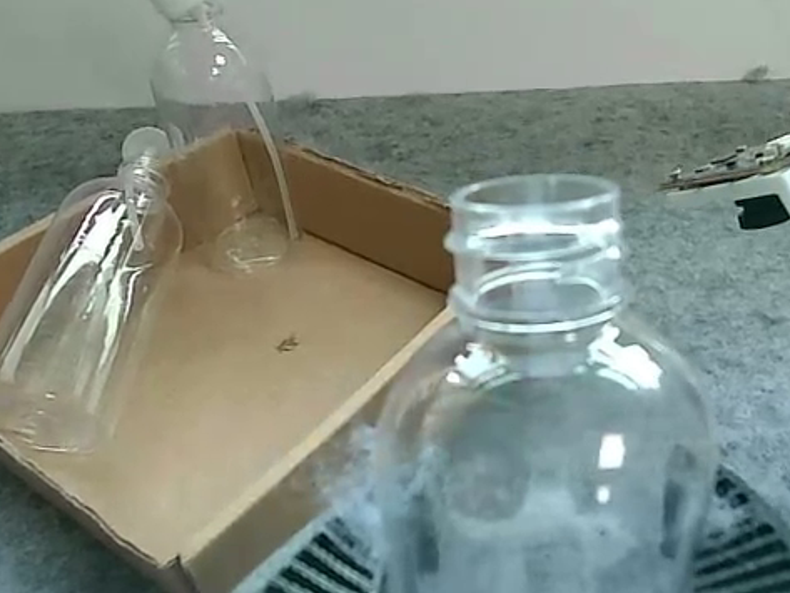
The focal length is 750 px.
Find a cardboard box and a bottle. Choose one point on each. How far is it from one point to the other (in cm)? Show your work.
Cardboard box: at (264, 359), depth ≈ 27.7 cm
Bottle: at (209, 92), depth ≈ 25.0 cm
Gap in the image plane ≈ 8.9 cm
Depth gap = 27.7 − 25.0 = 2.7 cm
Straight-line distance = √(gap in the image plane² + depth gap²) = √(8.9² + 2.7²) = 9.3 cm
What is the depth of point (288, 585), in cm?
9.8
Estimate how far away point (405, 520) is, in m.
0.106
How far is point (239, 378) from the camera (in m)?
0.271
